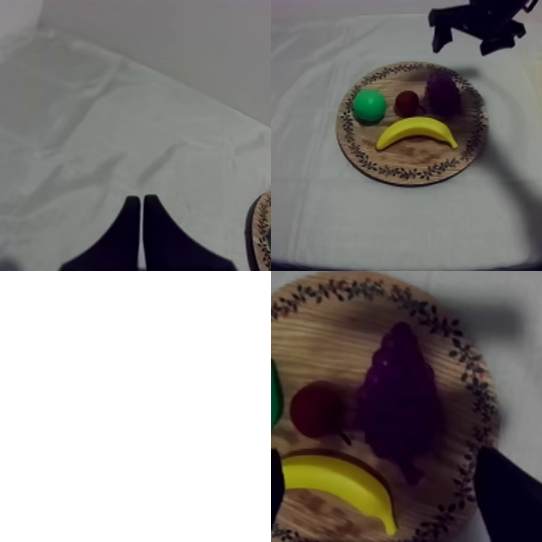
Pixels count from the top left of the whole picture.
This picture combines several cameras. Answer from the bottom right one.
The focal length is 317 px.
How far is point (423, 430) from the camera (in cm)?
24.3
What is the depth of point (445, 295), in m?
0.284
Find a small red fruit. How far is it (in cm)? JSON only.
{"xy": [317, 409], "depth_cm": 26.3}
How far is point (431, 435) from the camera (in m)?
0.247
